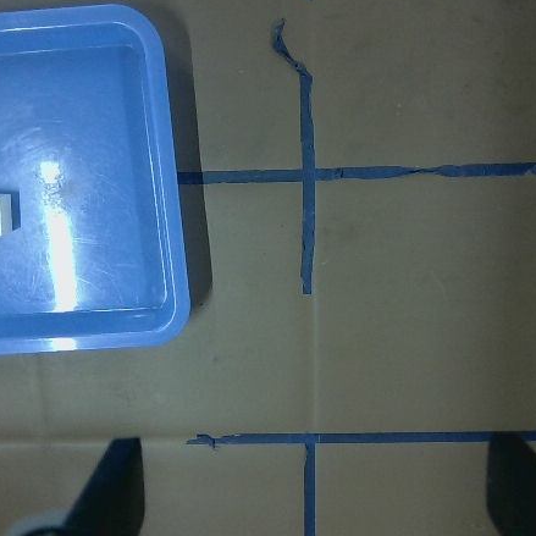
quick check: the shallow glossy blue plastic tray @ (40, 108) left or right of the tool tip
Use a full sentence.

Horizontally, the shallow glossy blue plastic tray @ (40, 108) is offset from the gripper to the left.

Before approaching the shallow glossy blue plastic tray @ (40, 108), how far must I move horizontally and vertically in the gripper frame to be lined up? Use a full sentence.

Aligning the claw with the shallow glossy blue plastic tray @ (40, 108) in the end effector's frame takes 0.196 m left and 0.139 m up.

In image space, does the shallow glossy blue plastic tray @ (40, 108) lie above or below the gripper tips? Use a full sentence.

The shallow glossy blue plastic tray @ (40, 108) appears above the gripper tips in the image.

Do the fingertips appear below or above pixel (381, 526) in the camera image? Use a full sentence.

The fingertips appear above pixel (381, 526) in the camera image.

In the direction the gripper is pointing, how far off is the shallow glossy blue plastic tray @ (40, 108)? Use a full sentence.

Along the tool axis, the shallow glossy blue plastic tray @ (40, 108) sits beyond the tool tip by 0.306 m.

